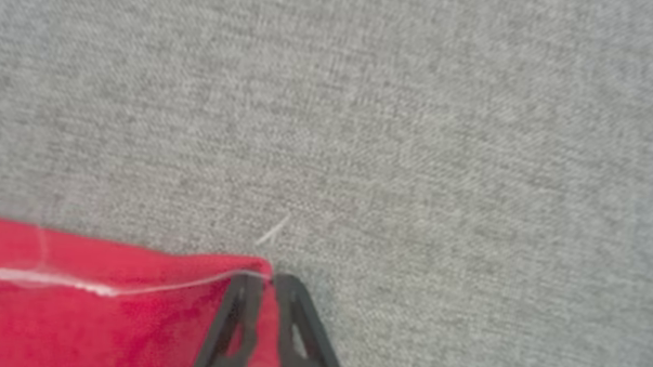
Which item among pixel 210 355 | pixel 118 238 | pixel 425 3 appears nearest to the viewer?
pixel 210 355

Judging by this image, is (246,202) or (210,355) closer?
(210,355)

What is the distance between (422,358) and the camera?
4.11 inches

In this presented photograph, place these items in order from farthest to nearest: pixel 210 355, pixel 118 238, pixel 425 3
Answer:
pixel 425 3 > pixel 118 238 > pixel 210 355

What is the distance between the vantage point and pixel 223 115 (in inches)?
4.36

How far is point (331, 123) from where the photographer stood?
0.371 ft

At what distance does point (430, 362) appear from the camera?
10.4 cm

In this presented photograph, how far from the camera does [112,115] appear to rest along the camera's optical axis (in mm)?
108

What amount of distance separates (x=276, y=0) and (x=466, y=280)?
7.1 centimetres

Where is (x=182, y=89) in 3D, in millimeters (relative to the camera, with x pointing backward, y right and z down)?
(-111, -30, -20)

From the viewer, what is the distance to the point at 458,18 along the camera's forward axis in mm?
123

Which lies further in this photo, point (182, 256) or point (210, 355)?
point (182, 256)

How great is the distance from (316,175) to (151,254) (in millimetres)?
37

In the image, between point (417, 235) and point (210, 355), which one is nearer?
point (210, 355)

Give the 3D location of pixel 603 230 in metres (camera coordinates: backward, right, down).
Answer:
(-0.115, 0.055, 0.010)

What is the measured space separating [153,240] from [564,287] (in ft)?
0.271

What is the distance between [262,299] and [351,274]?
23 millimetres

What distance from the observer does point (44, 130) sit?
0.345 ft

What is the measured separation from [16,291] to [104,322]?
0.72 inches

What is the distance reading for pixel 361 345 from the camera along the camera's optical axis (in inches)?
4.07

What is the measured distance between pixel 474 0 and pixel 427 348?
0.246 feet

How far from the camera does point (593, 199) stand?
0.117 metres

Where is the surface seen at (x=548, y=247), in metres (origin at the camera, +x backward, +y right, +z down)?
(-0.113, 0.044, 0.013)
